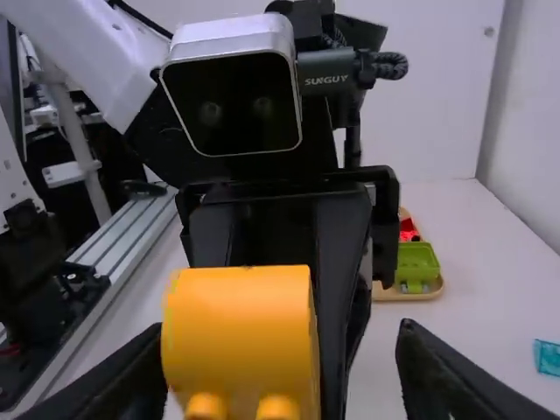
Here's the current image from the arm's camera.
State the lateral offset of the yellow block at pixel [240, 343] with respect to the gripper tips. Tell me briefly. Best guess: 0.9 cm to the left.
